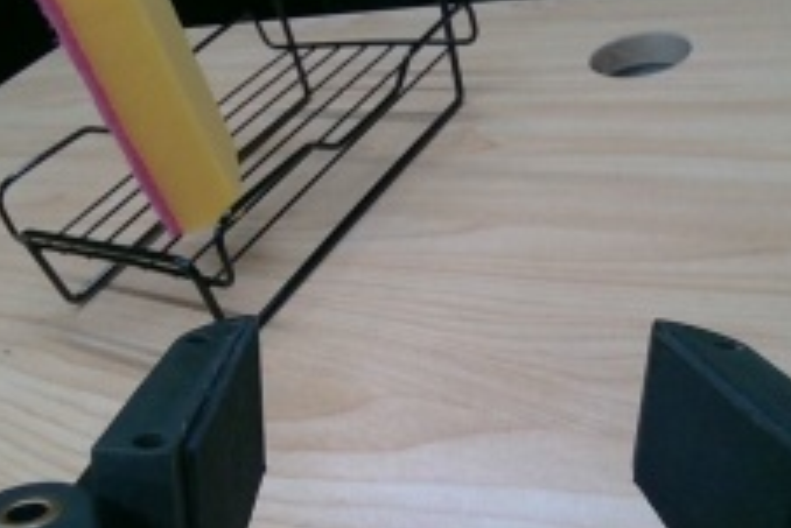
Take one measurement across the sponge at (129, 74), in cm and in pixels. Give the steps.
Actual span ≈ 3.8 cm
Edge pixels: (92, 93), (186, 46)
Span in pixels = sqrt((186 - 92)^2 + (93 - 46)^2) = 105 px
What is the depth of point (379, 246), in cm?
32.6
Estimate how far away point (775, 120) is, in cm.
31.6
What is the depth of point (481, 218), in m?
0.321
